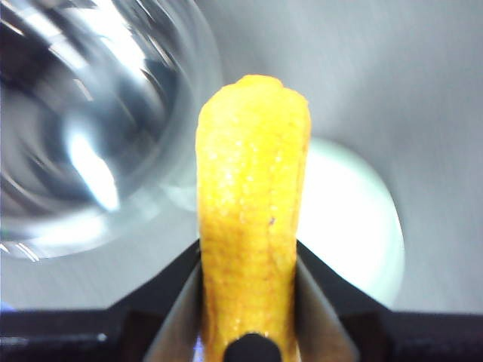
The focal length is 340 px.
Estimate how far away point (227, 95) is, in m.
0.101
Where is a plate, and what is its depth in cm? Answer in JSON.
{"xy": [363, 219], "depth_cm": 36.0}
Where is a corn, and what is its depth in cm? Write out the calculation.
Position in the image: (253, 226)
Edge pixels: (198, 218), (297, 218)
Apparent span = 297 - 198 = 99 px
Physical span ~ 2.9 cm
Distance = focal length * physical span / apparent span = 340 * 2.9 / 99 = 10.0 cm
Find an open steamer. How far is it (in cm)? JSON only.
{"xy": [75, 129], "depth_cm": 32.5}
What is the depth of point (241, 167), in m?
0.093
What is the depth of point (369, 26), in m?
0.384
